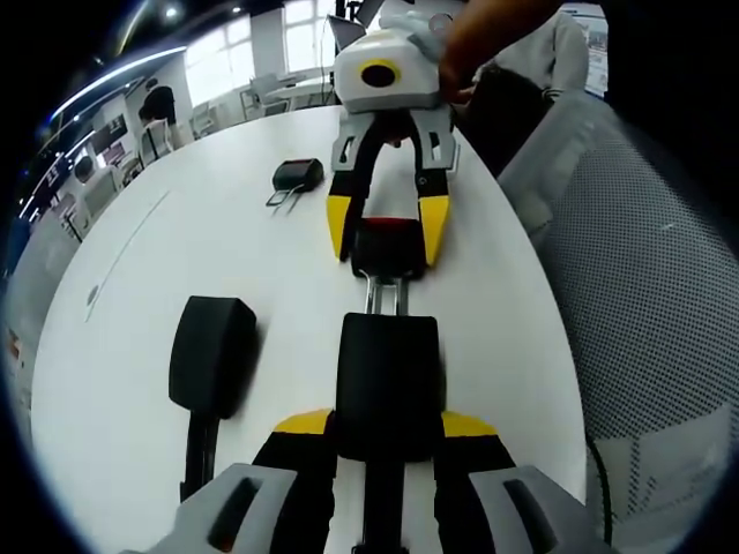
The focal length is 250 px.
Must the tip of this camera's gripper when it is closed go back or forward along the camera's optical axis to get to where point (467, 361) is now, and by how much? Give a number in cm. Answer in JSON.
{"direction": "forward", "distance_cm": 2.3}

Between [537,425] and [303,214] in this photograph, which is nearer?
[537,425]

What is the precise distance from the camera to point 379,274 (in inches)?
6.42

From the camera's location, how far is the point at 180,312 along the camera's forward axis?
0.516 feet

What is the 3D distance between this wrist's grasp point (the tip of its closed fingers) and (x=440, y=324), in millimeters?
64

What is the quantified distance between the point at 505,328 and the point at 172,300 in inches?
10.91

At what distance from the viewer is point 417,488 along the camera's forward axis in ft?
0.318

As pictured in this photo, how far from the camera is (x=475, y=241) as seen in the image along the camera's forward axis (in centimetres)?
19.8

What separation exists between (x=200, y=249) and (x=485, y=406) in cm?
28.3

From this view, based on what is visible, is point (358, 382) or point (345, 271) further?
point (345, 271)

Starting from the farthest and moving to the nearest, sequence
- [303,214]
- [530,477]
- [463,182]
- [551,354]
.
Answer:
1. [463,182]
2. [303,214]
3. [551,354]
4. [530,477]

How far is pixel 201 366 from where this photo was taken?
107 millimetres

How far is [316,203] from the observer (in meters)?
0.231

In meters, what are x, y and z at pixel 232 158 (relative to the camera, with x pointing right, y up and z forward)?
(-0.283, 0.260, 0.346)

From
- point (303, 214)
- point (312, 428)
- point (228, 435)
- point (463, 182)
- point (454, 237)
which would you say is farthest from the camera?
point (463, 182)

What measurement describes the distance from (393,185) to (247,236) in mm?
162

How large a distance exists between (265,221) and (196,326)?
13.7cm

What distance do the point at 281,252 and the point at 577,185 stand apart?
0.948ft

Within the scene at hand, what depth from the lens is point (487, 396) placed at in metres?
0.125

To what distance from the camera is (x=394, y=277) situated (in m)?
0.164

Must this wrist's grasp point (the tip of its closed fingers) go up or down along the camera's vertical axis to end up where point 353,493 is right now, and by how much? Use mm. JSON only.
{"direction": "down", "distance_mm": 44}

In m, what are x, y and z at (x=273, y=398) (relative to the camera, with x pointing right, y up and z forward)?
(-0.064, -0.061, 0.125)

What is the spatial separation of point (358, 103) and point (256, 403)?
22.6 centimetres

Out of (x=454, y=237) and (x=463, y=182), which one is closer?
(x=454, y=237)

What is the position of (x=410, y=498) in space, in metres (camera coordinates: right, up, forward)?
(0.015, -0.105, 0.094)

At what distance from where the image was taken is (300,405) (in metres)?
0.124

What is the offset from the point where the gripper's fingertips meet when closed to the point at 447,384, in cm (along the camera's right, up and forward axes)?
(3.4, 0.7, 1.5)
